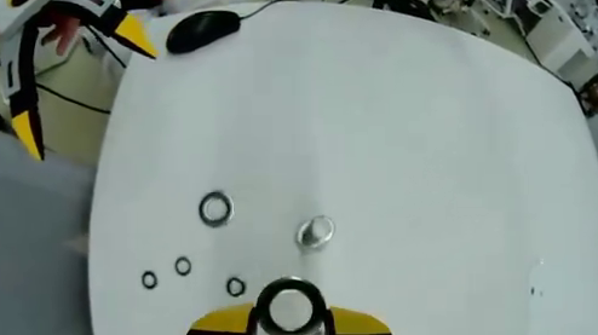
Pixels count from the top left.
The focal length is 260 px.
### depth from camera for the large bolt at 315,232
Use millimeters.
217 mm

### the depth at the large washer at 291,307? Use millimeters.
221 mm

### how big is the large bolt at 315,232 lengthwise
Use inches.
1.5 in

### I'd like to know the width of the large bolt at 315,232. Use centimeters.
2.6 cm

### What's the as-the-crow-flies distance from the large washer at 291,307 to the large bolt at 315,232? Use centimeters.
7.4 cm

